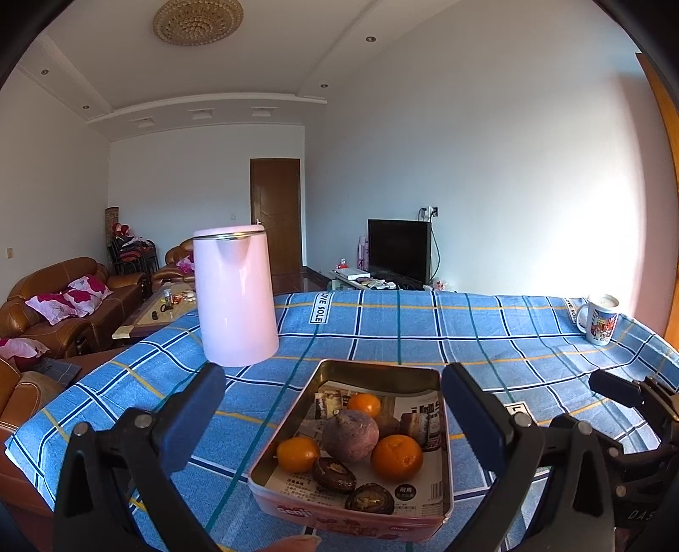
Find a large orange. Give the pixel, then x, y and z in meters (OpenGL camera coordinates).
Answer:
[397,457], at (0.050, -0.149, -0.173)

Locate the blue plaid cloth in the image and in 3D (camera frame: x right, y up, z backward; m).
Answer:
(467, 331), at (0.250, -0.105, -0.453)

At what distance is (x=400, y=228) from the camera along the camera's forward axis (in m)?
1.914

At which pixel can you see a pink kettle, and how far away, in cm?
(234, 295), 36.1 cm

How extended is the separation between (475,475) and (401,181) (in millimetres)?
2208

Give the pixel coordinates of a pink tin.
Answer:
(446, 450)

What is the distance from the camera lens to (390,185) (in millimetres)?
2248

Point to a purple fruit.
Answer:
(350, 433)

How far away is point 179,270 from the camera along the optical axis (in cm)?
291.3

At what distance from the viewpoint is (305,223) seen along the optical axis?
4.616 m

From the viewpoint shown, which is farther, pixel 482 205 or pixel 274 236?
pixel 274 236

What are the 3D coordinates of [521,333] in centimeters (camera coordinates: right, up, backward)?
(37.7, -11.3, -43.3)

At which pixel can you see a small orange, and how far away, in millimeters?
[298,455], 182 millimeters

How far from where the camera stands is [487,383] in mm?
308

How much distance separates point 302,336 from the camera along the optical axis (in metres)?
0.478

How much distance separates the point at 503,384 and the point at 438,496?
0.218 metres

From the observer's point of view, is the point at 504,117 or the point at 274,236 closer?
the point at 504,117

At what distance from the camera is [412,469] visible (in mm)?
167

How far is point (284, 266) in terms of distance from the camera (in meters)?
4.604

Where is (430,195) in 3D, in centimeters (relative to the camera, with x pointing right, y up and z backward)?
(68.2, 60.9, -181.6)

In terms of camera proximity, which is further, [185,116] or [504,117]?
[185,116]

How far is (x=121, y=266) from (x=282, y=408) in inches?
155.38

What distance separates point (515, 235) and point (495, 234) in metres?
0.144
